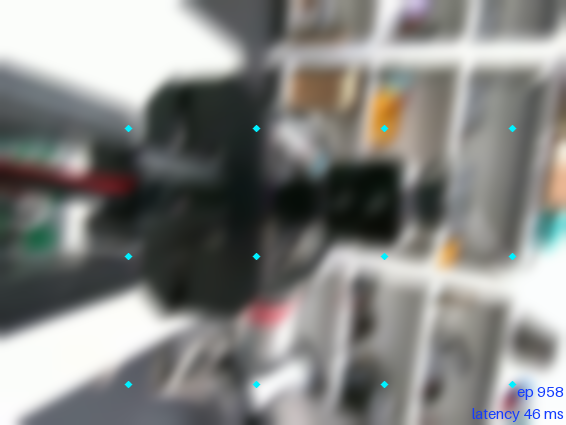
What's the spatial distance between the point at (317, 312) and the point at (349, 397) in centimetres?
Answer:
67 centimeters
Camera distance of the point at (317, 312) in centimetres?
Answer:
289 centimeters
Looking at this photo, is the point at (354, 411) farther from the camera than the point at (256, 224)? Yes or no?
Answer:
yes
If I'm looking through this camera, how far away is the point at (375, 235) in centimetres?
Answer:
17 centimeters
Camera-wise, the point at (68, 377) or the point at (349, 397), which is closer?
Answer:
the point at (68, 377)
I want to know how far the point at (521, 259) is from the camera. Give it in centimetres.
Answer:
209 centimeters
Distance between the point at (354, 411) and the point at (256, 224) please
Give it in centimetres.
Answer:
289 centimeters
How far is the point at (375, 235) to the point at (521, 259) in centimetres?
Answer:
239 centimeters
